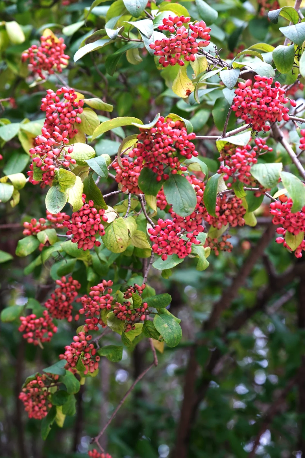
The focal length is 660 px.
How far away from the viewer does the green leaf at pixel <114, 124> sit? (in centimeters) 82.3 centimetres
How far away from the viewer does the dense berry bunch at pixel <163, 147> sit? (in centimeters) 80.0 centimetres
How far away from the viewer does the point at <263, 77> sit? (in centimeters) 84.3 centimetres
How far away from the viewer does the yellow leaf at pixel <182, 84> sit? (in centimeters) 94.2 centimetres
